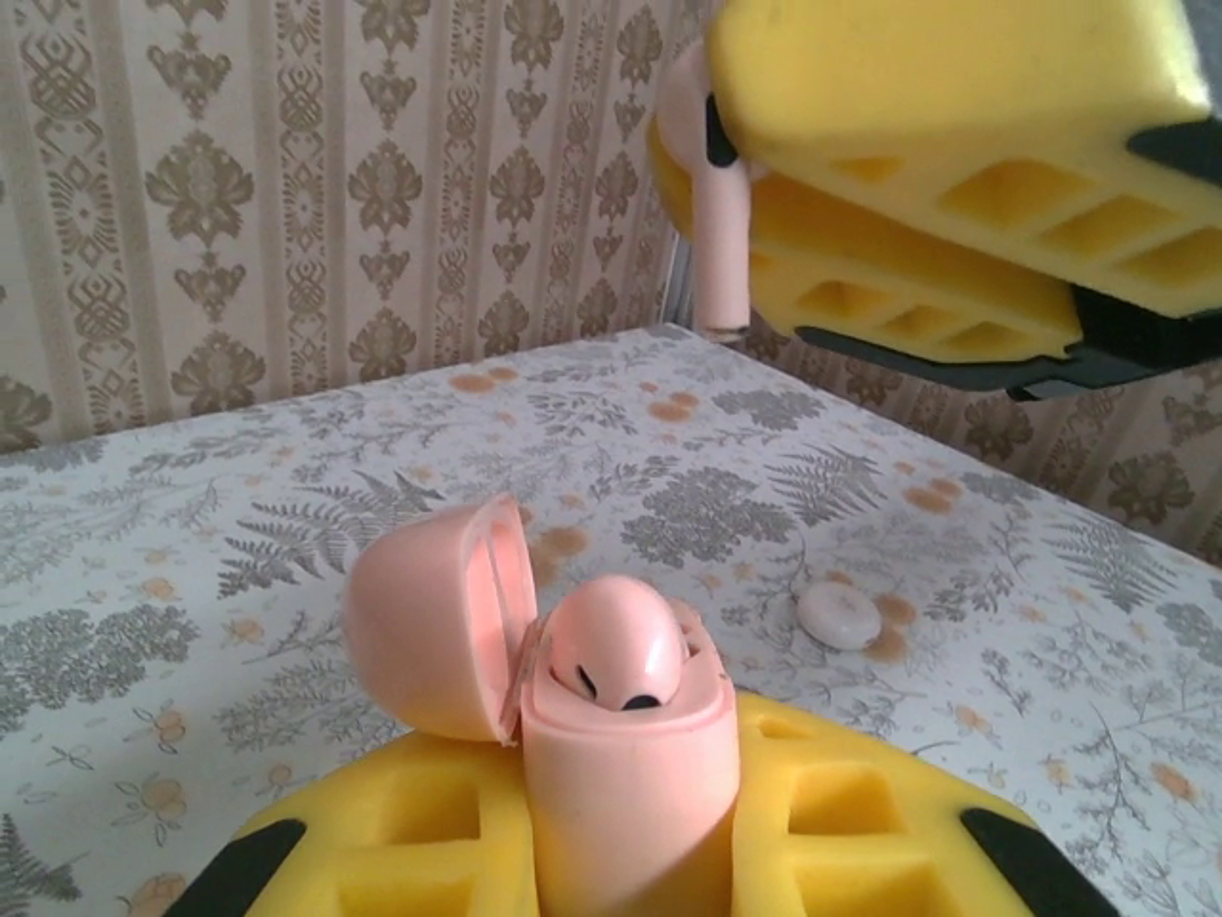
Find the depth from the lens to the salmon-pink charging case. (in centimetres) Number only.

6.1

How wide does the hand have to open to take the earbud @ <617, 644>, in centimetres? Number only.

1.3

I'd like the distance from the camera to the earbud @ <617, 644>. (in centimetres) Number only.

6.7

